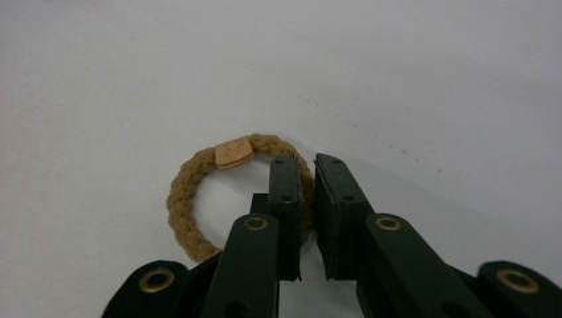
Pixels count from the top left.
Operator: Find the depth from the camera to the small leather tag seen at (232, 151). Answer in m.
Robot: It's roughly 0.111 m from the lens.
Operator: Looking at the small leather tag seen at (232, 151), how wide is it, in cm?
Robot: Approximately 1.0 cm.
